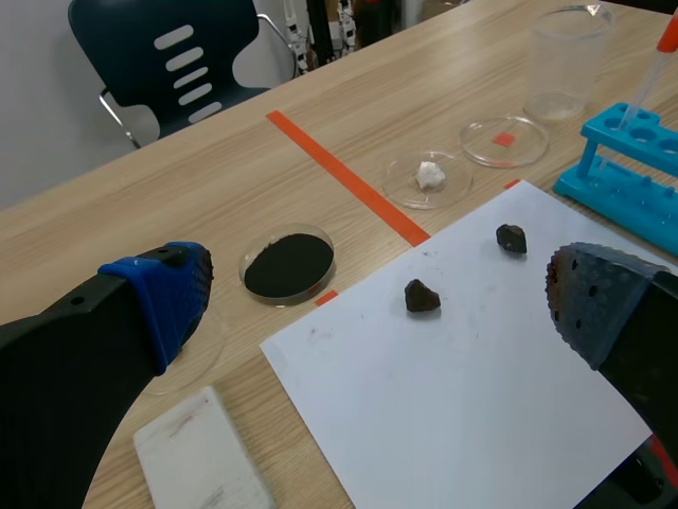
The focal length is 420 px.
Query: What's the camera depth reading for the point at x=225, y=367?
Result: 32.2 centimetres.
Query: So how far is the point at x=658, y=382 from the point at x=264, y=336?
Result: 28.7 centimetres.
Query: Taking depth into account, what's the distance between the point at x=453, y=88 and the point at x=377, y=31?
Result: 186.3 centimetres.
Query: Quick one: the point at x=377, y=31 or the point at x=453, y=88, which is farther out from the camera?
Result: The point at x=377, y=31.
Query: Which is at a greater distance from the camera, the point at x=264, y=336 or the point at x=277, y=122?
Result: The point at x=277, y=122.
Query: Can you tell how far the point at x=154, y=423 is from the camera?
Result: 28.5 centimetres.
